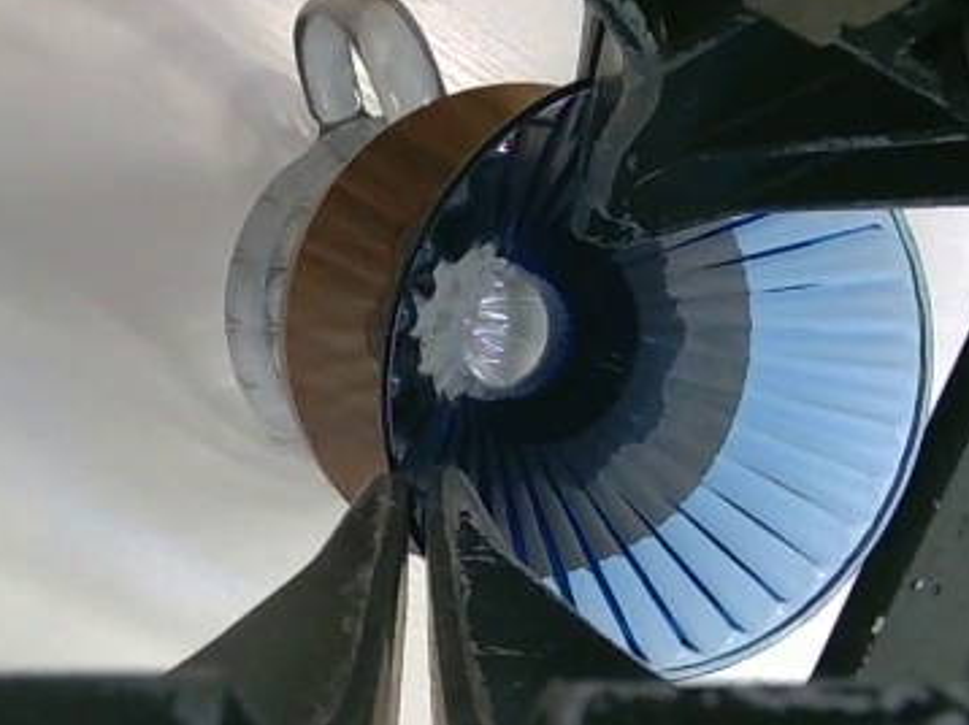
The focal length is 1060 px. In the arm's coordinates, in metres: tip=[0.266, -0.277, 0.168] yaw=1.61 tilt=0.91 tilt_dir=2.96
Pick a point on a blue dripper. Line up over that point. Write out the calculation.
Blue dripper: pixel (715, 439)
Spot straight below the gripper: (274, 428)
Gap right in the picture ≈ 0.065 m
Gap up in the picture ≈ 0.003 m
Picture right, in the arm's axes = (cos(yaw), sin(yaw)) = (cos(1.61), sin(1.61)) = (-0.039, 0.999)
Picture up, in the arm's axes = (-sin(yaw), cos(yaw)) = (-0.999, -0.039)
Move = gap right × picture right + gap up × picture up = 0.065 × (-0.039, 0.999) + 0.003 × (-0.999, -0.039) = (-0.006, 0.065) m
New position = tip + move = (0.266, -0.277) + (-0.006, 0.065) = (0.260, -0.212) m
Distance to move = √((-0.006)² + 0.065²) = 0.065 m
Already lined up (within 0.02 m)? 0.065 ≥ 0.02, so no
